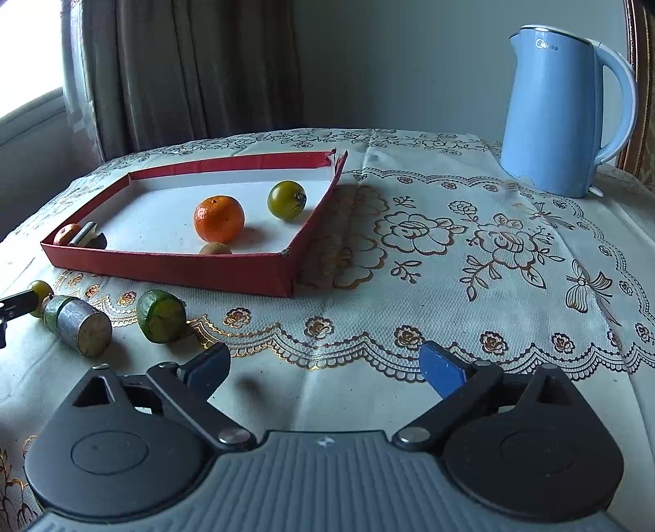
Input: If I'm looking through this camera, how far away is pixel (148, 201), in cm?
Output: 34.8 cm.
Input: Please tell me whether pixel (466, 220) or pixel (210, 250) is farther from the camera.
Output: Pixel (466, 220).
Input: Need depth of pixel (228, 257) from the camera. Measure in cm.
Output: 17.9 cm.
Input: Camera-to-pixel (465, 200) range, in cm?
Output: 29.6 cm.
Input: Estimate depth: pixel (396, 188). Measure in cm.
Output: 32.0 cm.
Input: What distance separates pixel (466, 220) from pixel (465, 200), in cm?
Output: 4.4 cm.
Input: Find the distance between pixel (186, 151) and the camera. Measure in cm.
Output: 53.1 cm.
